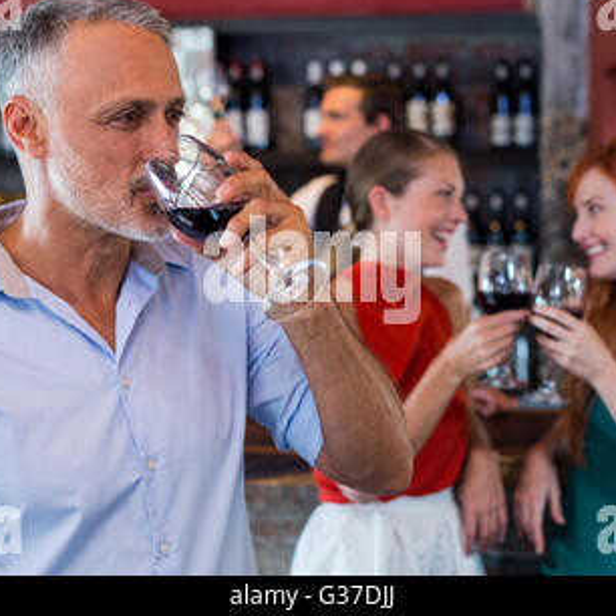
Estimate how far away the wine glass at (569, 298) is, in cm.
152.1
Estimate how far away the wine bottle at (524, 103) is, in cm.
348.2
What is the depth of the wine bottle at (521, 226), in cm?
355.3
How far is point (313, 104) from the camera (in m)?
3.52
